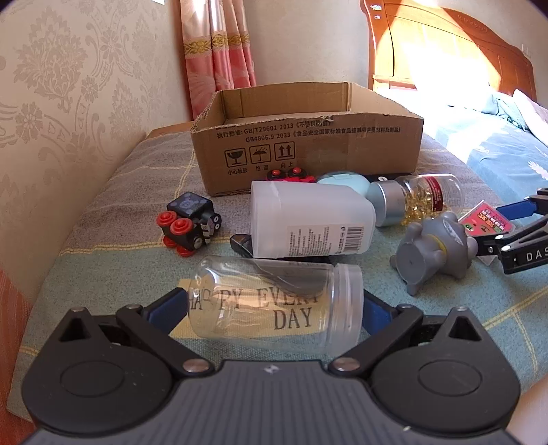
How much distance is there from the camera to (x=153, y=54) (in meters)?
0.498

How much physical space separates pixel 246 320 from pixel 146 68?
632 millimetres

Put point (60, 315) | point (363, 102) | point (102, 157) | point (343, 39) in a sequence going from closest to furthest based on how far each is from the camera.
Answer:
point (60, 315) < point (102, 157) < point (363, 102) < point (343, 39)

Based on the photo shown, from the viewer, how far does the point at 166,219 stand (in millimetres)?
205

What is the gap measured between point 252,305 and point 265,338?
0.059ft

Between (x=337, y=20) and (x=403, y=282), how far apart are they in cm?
155.4

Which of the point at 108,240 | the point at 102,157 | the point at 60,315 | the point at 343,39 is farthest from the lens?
the point at 343,39

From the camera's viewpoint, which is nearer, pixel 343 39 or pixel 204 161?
pixel 204 161

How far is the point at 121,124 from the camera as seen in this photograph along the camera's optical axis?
39.1 centimetres

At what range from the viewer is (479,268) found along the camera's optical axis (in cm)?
17.0

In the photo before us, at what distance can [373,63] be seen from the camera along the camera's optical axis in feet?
3.591

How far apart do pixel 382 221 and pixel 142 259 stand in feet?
0.701

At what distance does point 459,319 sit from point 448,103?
1.497 metres

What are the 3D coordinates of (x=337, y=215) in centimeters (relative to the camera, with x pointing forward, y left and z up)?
(16.1, -4.3, 0.9)

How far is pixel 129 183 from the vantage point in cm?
29.3

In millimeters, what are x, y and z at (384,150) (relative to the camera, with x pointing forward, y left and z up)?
(251, -124, 87)

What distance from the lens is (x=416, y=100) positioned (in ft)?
3.251

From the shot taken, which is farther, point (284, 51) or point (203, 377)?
point (284, 51)

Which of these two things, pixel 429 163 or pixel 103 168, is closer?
pixel 429 163

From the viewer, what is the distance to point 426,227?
6.71 inches

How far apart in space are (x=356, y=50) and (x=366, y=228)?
1.544m

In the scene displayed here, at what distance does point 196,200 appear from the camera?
22.6cm

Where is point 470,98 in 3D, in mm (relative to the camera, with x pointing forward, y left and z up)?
(1033, -1204, 799)
